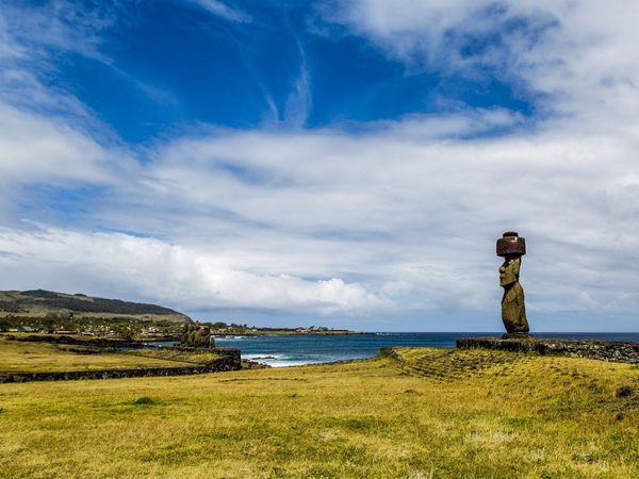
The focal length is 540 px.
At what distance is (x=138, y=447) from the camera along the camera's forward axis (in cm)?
1519

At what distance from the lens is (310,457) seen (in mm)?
13859

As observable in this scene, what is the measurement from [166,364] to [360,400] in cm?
3373

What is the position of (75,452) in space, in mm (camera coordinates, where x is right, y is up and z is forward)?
(-6539, -5712, 14547)

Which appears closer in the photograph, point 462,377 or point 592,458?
point 592,458

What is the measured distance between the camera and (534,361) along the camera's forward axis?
94.4 feet

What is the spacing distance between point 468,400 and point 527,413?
3814 mm

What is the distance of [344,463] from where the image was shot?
1308 cm

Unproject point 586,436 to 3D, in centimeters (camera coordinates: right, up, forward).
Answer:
(721, -534, 1469)

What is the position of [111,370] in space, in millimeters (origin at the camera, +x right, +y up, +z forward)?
(-16740, -10575, 43719)

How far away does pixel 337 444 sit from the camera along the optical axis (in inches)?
600

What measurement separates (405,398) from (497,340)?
15.8m

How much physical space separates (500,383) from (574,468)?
45.8 feet

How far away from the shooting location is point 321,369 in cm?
4572

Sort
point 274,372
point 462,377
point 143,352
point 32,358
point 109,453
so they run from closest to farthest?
1. point 109,453
2. point 462,377
3. point 274,372
4. point 32,358
5. point 143,352

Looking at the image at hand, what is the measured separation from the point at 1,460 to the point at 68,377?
29412mm

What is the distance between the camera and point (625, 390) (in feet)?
63.1

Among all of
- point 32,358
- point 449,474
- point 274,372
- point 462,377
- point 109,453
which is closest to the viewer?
point 449,474

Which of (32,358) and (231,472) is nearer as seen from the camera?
(231,472)

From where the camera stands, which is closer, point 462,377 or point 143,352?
point 462,377

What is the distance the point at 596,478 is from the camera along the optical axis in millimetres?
11086

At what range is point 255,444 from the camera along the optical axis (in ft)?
50.8

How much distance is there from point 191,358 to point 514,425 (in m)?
49.3
